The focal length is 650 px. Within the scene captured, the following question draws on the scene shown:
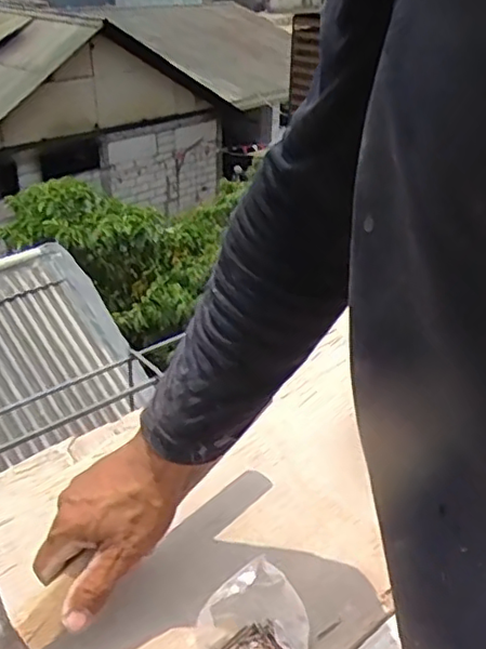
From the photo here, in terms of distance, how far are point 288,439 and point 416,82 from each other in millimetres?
504

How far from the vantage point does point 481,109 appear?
218 millimetres

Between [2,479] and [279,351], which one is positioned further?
[2,479]

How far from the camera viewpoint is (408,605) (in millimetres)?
324

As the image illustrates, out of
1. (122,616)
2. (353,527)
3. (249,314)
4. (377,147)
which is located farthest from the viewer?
(353,527)

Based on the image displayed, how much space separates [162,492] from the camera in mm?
475

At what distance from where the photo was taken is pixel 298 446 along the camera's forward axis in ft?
2.236

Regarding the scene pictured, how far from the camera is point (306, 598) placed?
0.534m

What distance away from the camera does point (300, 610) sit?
481 mm

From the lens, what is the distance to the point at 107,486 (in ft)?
1.590

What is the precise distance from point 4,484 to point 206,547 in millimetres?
206

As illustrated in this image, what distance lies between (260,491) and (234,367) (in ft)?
0.714

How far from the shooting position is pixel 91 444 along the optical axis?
69.0cm

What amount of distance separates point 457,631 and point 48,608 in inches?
11.47

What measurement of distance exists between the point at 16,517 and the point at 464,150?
52.6 centimetres

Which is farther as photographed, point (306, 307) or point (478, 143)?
point (306, 307)

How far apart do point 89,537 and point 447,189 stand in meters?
0.366

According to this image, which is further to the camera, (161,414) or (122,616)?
(122,616)

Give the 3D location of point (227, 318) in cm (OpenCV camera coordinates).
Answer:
(-1.0, -0.4, 44.5)

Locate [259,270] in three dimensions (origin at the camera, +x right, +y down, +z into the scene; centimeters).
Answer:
(1.1, -3.5, 42.5)

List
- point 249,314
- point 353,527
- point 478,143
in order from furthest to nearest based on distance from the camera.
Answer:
point 353,527 > point 249,314 > point 478,143

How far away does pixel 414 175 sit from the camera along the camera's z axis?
0.241m

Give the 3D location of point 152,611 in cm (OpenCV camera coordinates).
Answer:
(-7.2, 22.9, 52.3)
